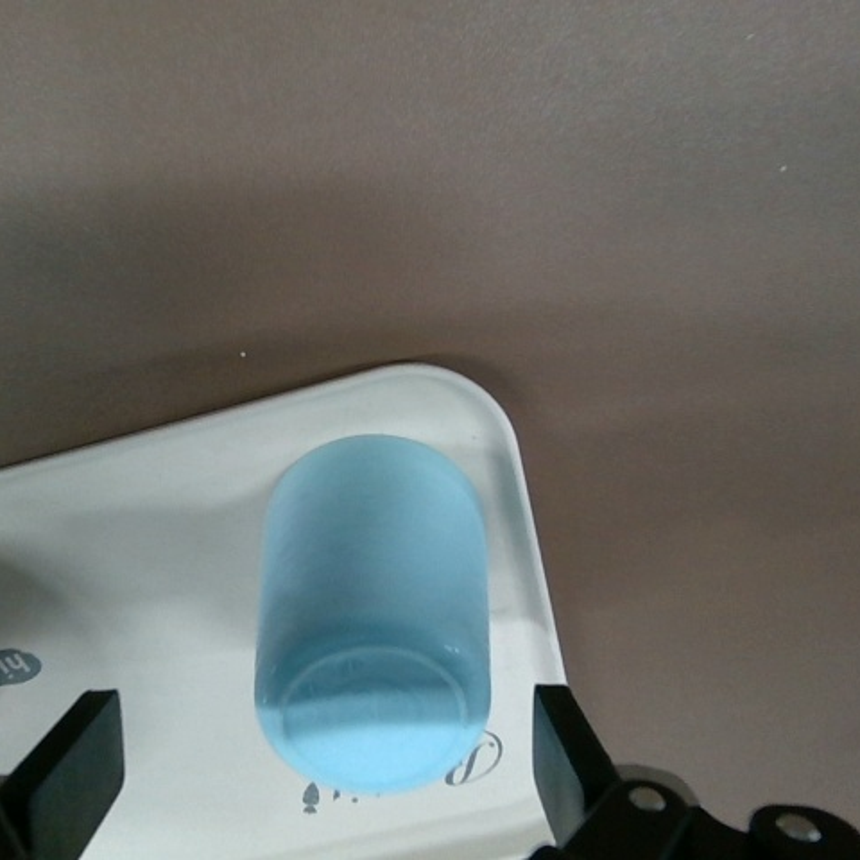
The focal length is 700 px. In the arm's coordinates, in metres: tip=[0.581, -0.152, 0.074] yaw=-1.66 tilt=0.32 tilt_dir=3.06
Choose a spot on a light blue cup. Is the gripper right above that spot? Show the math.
Light blue cup: at (371, 685)
Spot straight below the gripper: (331, 700)
Gap right in the picture ≈ 0.010 m
Gap up in the picture ≈ 0.019 m
Picture right, in the arm's axes = (cos(yaw), sin(yaw)) = (cos(-1.66), sin(-1.66)) = (-0.089, -0.996)
Picture up, in the arm's axes = (-sin(yaw), cos(yaw)) = (0.996, -0.089)
Move = gap right × picture right + gap up × picture up = 0.010 × (-0.089, -0.996) + 0.019 × (0.996, -0.089) = (0.018, -0.012) m
New position = tip + move = (0.581, -0.152) + (0.018, -0.012) = (0.599, -0.164) m
Length of the move = √(0.018² + (-0.012)²) = 0.022 m
Lined up (within 0.02 m)? 0.022 ≥ 0.02, so no
